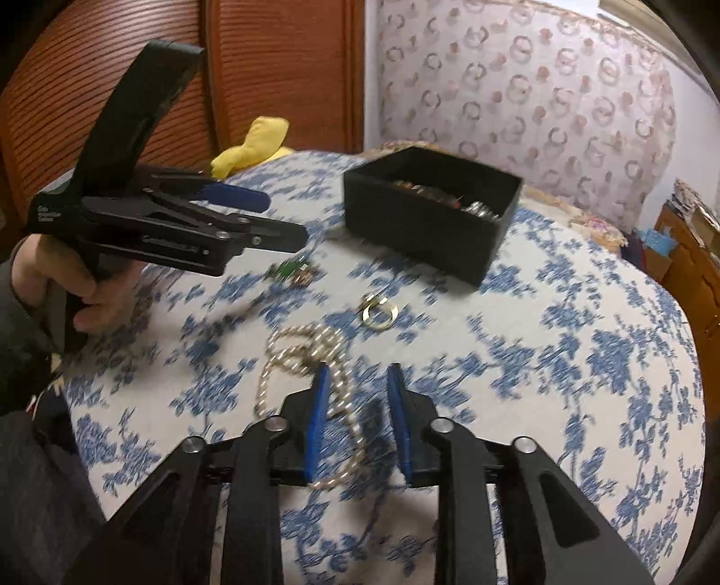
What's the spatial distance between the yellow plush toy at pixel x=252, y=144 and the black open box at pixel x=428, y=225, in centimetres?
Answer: 60.1 centimetres
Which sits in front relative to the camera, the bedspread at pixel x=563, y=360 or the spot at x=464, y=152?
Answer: the bedspread at pixel x=563, y=360
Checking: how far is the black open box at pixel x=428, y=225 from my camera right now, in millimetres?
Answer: 186 millimetres
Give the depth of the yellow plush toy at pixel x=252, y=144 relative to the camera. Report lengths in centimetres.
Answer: 57.1 centimetres
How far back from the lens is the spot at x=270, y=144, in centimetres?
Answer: 60.7 centimetres
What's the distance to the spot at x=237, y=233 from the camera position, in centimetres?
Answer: 12.3 centimetres
